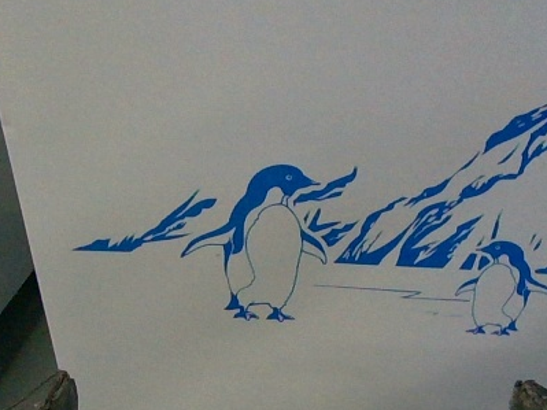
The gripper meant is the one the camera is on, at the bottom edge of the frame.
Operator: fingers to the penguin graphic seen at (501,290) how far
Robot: 13in
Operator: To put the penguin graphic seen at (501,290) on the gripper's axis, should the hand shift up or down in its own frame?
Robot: down
